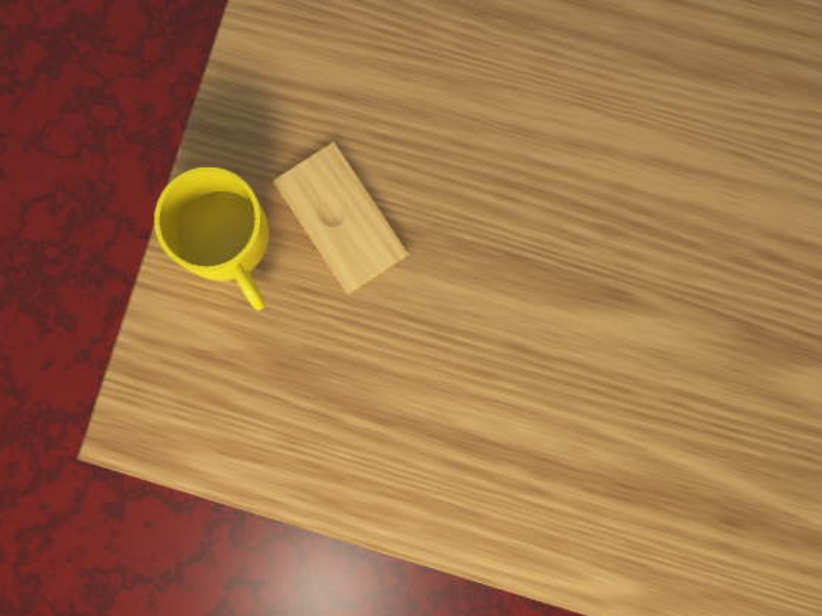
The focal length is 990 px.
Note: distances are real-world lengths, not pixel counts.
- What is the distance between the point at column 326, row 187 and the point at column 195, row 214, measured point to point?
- 11 centimeters.
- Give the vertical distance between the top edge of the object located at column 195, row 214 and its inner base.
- 7 centimeters.
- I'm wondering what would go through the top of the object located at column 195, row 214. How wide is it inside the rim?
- 7 centimeters.
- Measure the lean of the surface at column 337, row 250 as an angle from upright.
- 90°.
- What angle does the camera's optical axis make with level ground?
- 85°.
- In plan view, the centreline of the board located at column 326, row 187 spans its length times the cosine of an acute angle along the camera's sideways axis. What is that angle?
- 56°.
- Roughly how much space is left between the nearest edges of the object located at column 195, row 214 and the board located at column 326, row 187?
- 2 centimeters.
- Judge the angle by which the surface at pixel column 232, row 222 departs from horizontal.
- 0°.
